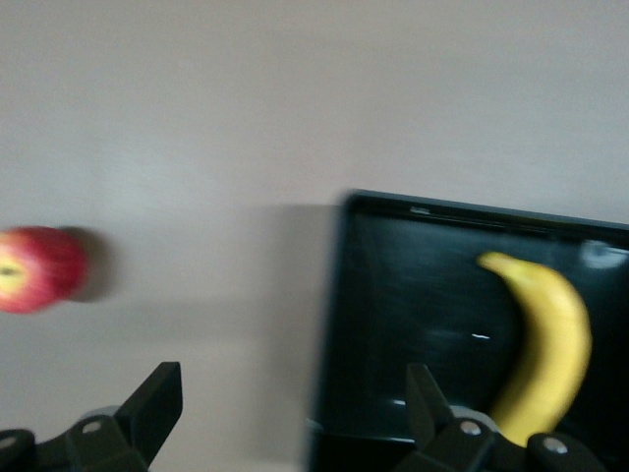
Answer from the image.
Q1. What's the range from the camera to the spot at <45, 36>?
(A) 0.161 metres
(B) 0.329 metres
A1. (B) 0.329 metres

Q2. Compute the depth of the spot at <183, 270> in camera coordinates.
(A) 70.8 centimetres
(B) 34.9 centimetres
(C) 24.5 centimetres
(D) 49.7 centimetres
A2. (B) 34.9 centimetres

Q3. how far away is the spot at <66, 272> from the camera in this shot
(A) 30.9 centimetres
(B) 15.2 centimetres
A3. (A) 30.9 centimetres

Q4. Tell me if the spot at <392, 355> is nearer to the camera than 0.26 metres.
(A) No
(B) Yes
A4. (A) No

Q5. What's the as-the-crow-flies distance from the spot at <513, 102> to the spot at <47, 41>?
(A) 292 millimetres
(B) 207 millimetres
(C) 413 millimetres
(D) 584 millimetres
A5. (C) 413 millimetres

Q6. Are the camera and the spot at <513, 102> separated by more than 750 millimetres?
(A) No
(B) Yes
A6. (A) No

